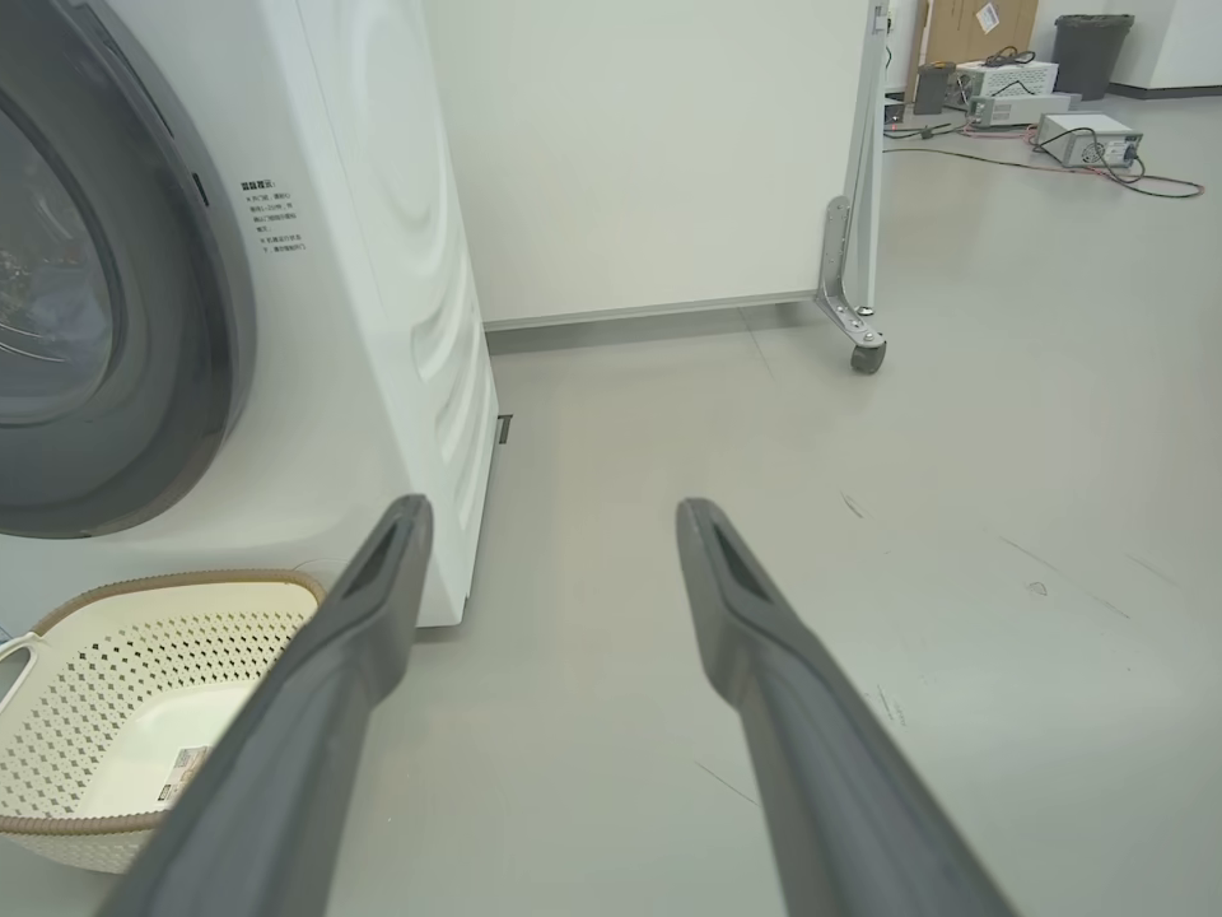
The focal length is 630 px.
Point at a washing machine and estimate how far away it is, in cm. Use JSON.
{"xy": [166, 284], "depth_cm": 38.0}
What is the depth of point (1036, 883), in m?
0.422
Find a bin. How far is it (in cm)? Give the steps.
Location: (1087, 33)
Opposite edges: (1053, 57), (1116, 57)
Size in the image = 1116 - 1053 = 63 px
Real size ≈ 23.8 cm
Distance from the camera = focal length * real size / size in the image = 630 * 23.8 / 63 = 238.0 cm
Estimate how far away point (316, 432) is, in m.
0.495
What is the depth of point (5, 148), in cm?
36.2
